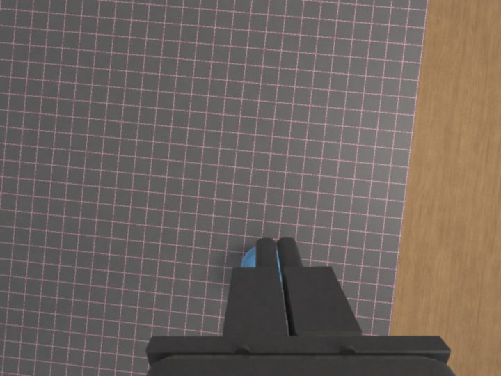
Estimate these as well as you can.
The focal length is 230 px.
Q: Report the depth value at the point at x=166, y=175. Answer in cm.
A: 32.8 cm.
Q: Report the depth value at the point at x=167, y=65. Answer in cm.
A: 32.5 cm.
Q: Report the depth value at the point at x=264, y=188. Answer in cm.
A: 32.4 cm.
Q: For alignment with the point at x=167, y=65, how should the TCP move across and up or down in its own frame? Answer in cm.
A: Left by 14.1 cm, then up by 14.4 cm.
Q: does the gripper need to shift left to line up with the point at x=166, y=175
A: Yes.
Q: Are the gripper and the point at x=264, y=188 aligned to within 5 cm?
A: Yes.
